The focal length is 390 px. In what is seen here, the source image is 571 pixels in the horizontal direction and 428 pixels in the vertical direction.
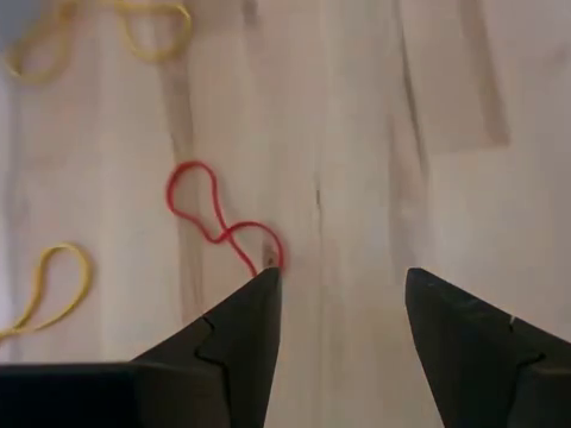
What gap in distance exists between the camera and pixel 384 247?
18.7 centimetres

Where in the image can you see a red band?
(214, 214)

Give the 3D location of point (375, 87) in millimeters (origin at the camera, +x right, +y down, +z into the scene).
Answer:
(48, -67, 203)

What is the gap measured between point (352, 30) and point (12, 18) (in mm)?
201

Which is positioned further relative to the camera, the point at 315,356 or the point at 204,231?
the point at 204,231

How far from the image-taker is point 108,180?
21.8cm

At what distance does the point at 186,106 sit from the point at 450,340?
0.618ft

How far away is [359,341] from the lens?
18.1 centimetres

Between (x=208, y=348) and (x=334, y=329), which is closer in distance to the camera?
(x=208, y=348)

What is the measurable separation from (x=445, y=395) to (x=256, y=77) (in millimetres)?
184

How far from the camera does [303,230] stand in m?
0.20

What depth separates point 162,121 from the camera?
0.22 metres

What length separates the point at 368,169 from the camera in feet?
0.64

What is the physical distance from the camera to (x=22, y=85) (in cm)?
24.0

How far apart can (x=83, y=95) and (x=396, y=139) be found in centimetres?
18.1

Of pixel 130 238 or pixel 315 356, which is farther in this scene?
pixel 130 238

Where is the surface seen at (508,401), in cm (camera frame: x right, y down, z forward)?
(3.6, 3.0, 5.9)

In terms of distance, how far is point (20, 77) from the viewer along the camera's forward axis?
9.47 inches
